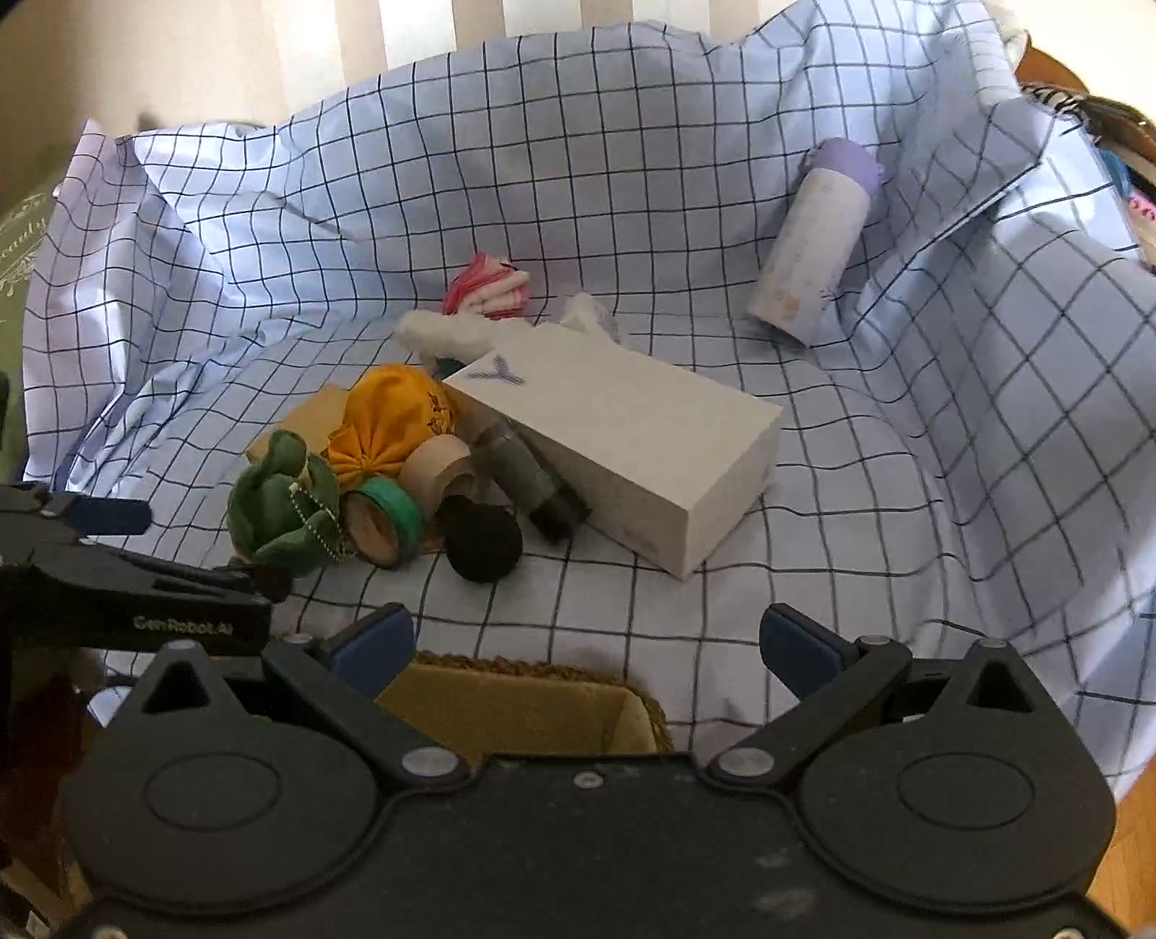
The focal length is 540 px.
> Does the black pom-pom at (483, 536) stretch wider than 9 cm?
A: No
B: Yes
A
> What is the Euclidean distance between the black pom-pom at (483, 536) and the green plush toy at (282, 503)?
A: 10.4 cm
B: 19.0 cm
A
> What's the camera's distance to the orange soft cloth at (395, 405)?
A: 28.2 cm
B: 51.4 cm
A
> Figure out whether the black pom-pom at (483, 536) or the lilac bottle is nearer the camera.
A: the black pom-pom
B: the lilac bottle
A
